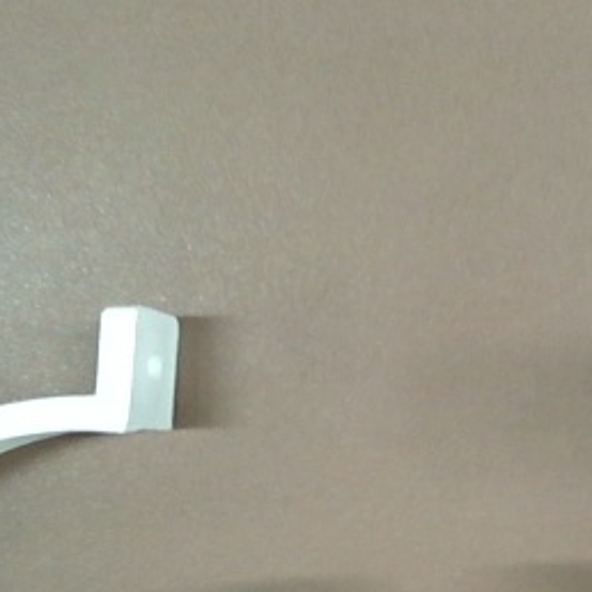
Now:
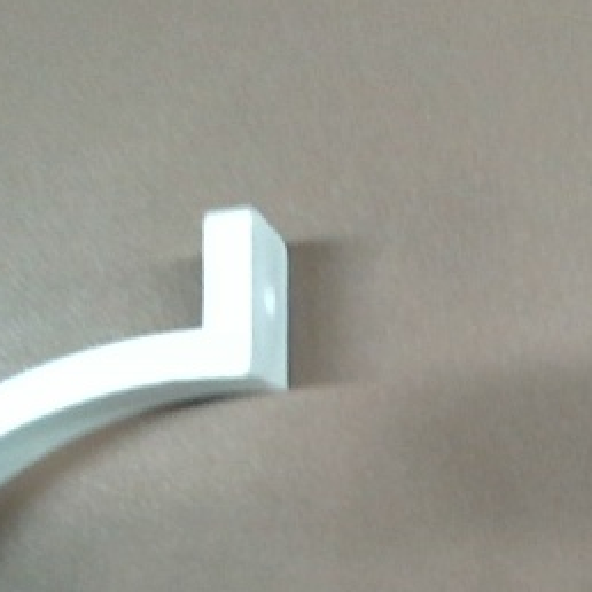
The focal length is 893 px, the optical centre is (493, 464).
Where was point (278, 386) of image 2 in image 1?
[163, 428]
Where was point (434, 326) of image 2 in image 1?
[290, 389]
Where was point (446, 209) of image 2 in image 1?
[305, 299]
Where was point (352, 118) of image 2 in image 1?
[236, 221]
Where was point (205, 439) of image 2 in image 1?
[107, 460]
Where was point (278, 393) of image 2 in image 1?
[166, 430]
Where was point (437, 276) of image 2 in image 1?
[294, 351]
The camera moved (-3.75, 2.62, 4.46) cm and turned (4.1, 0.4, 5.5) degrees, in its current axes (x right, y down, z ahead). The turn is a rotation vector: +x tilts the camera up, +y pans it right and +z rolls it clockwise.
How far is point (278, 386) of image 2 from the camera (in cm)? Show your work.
Match in image 1: (163, 428)
Lens distortion: small
With the camera's turn undone = (163, 428) rotated by (-4.1, -0.4, -5.5) degrees = (157, 524)
Shift in y = 524 - 386 = 138 px
Pixels from centre = 524 - 464 = 60 px
Depth = (focal length * move down - pixels from centre * move ahead) / shift = (893 * 2.62 - 60 * 4.46) / 138 = (2339.66 - 267.6) / 138 = 2072.06 / 138 = 15.0 cm
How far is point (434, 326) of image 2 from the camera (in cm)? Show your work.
Match in image 1: (290, 389)
Lens distortion: small
With the camera's turn undone = (290, 389) rotated by (-4.1, -0.4, -5.5) degrees = (281, 473)
Shift in x = 281 - 434 = -153 px
Pixels from centre = 281 - 493 = -212 px
Depth = (focal length * move right - pixels from centre * move ahead) / shift = (893 * (-3.75) - (-212) * 4.46) / (-153) = (-3348.75 - (-945.52)) / (-153) = -2403.23 / (-153) = 15.7 cm
